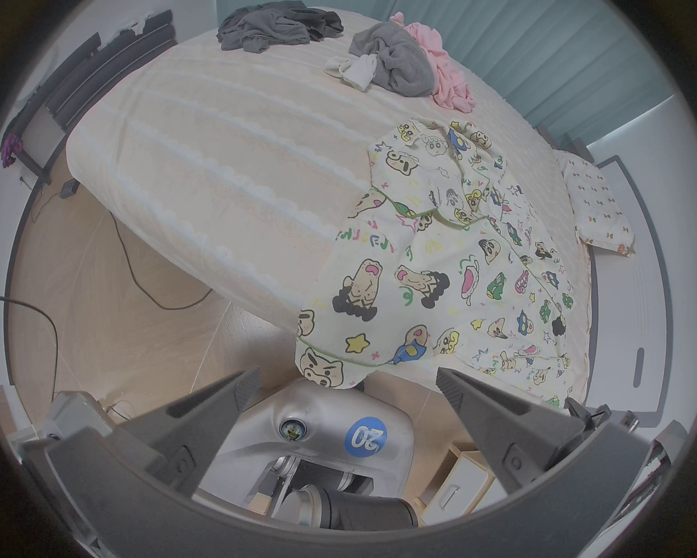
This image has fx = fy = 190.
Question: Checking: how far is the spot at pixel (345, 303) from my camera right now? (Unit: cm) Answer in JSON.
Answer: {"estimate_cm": 18.8}

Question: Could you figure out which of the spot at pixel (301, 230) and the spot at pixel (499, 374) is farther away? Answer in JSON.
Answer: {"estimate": "spot at pixel (499, 374)"}

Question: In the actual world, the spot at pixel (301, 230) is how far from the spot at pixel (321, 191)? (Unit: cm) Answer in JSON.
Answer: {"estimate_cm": 5.2}

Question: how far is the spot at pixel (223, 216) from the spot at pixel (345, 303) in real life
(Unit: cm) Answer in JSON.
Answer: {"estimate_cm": 15.7}

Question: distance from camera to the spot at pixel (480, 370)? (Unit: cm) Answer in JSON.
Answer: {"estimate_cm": 22.0}

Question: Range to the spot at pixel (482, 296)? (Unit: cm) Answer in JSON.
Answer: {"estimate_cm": 22.8}

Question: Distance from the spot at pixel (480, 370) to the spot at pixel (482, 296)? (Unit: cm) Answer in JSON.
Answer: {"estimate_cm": 10.9}

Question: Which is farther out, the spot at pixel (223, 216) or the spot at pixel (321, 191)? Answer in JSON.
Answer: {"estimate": "spot at pixel (321, 191)"}

